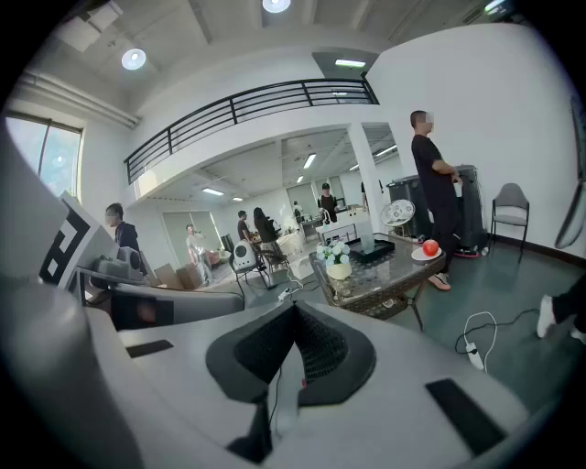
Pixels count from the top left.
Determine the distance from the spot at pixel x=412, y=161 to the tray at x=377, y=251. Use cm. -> Looks like 269.5 cm.
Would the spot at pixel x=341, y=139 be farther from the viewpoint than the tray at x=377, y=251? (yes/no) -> yes
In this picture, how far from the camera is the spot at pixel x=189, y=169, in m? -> Depth: 2.065 m.
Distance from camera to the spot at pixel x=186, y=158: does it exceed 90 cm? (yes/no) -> yes
